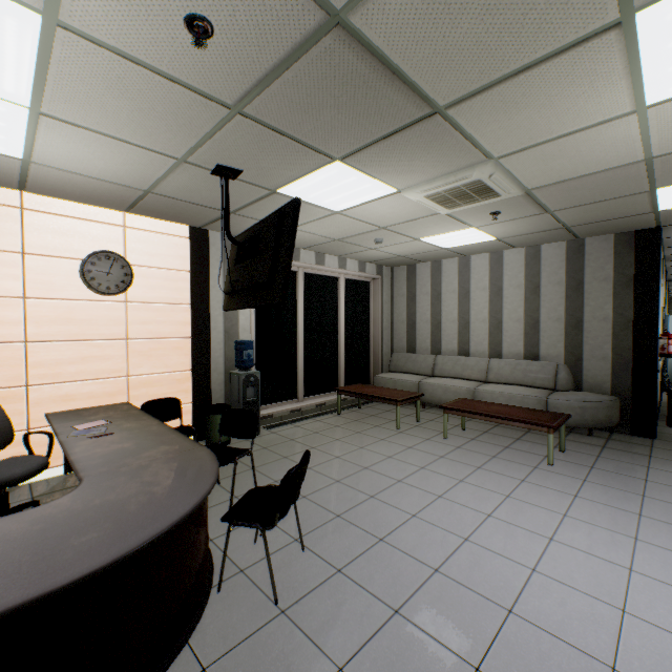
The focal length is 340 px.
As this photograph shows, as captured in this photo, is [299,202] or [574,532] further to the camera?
[574,532]

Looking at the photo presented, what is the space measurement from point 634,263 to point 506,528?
496cm

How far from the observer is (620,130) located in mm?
2611

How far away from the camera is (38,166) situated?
3162 millimetres

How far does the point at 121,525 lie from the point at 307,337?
5.41 m

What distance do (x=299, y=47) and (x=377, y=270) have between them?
6.59m

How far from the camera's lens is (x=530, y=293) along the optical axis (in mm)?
6441

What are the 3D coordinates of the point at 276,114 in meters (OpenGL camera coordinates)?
(-0.42, 1.58, -2.40)

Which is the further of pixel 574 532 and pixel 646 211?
pixel 646 211

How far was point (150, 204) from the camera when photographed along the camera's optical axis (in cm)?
414

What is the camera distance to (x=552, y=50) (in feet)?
6.13

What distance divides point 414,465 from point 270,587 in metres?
2.46

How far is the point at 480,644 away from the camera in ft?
6.16

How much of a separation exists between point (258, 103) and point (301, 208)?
6.67 feet

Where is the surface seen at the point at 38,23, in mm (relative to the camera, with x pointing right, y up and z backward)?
(-1484, 1557, -1675)

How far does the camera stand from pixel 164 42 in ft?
5.87

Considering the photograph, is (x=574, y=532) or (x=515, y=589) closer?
(x=515, y=589)

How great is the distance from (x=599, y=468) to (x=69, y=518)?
5.29 meters

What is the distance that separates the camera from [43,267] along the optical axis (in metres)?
3.91

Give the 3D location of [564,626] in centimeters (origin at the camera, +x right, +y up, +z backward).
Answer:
(135, -172, -199)

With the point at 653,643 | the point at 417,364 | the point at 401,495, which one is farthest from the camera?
the point at 417,364

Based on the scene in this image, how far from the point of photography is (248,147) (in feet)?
9.32

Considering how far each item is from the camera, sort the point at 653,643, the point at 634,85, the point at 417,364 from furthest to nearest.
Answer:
the point at 417,364 → the point at 634,85 → the point at 653,643
